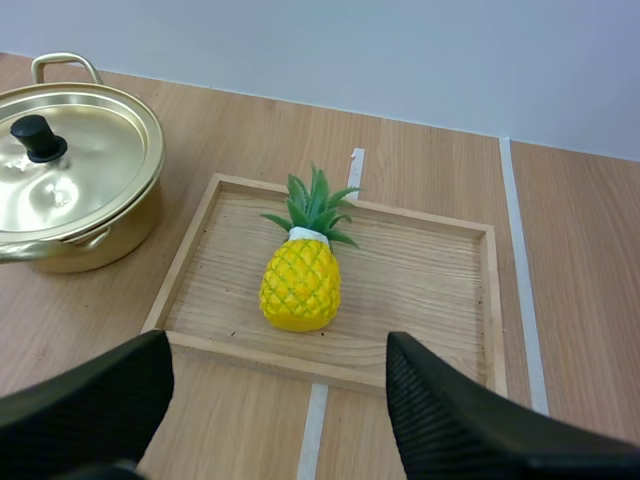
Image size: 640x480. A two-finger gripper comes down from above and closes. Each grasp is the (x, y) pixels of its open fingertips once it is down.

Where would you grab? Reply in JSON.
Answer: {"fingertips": [[267, 249], [368, 257]]}

